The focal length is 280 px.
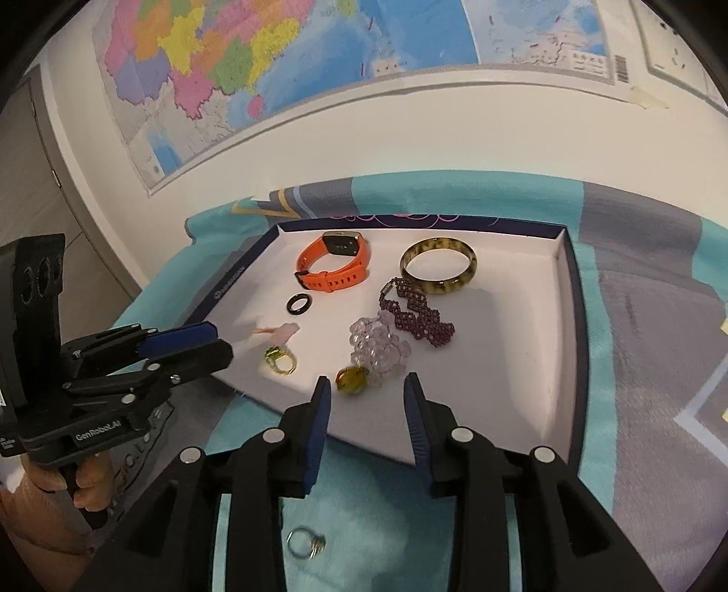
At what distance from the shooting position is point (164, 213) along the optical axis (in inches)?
22.25

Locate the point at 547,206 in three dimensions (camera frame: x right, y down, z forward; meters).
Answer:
(0.176, -0.105, 0.214)

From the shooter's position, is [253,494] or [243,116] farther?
[243,116]

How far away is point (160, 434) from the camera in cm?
18.0

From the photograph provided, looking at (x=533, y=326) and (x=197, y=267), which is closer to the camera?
(x=533, y=326)

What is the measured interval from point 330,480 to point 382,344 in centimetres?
8.9

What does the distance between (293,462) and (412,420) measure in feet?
0.15

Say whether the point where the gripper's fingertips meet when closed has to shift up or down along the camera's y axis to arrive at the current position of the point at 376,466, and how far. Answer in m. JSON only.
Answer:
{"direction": "down", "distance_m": 0.043}

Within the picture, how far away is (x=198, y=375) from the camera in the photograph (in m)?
0.13

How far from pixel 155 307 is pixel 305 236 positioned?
272 millimetres

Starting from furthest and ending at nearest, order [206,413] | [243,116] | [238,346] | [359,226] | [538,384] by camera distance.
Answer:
[243,116], [359,226], [238,346], [206,413], [538,384]

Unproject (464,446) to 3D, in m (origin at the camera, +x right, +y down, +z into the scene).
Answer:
(0.028, 0.038, 0.070)

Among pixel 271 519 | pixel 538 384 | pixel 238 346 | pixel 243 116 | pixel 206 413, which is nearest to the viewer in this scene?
pixel 271 519

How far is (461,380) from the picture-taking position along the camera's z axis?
0.15 metres

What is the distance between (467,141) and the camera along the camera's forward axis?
225 mm

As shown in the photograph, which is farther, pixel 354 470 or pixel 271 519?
pixel 354 470

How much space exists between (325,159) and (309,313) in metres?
0.21

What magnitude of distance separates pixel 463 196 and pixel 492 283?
114 mm

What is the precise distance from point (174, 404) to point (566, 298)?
32.4 cm

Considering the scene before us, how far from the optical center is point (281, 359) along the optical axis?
0.20 metres

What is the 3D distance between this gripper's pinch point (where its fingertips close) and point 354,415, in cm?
3.3

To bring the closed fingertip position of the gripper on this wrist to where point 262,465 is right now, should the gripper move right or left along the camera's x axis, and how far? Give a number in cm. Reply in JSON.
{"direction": "left", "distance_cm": 2.8}

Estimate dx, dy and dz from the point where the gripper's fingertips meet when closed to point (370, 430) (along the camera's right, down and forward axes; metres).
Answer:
(0.001, 0.027, 0.016)

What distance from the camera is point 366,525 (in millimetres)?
110

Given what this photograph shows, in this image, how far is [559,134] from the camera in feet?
0.56

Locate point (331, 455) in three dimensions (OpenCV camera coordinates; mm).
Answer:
(-19, 79, 142)

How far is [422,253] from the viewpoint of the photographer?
0.23 metres
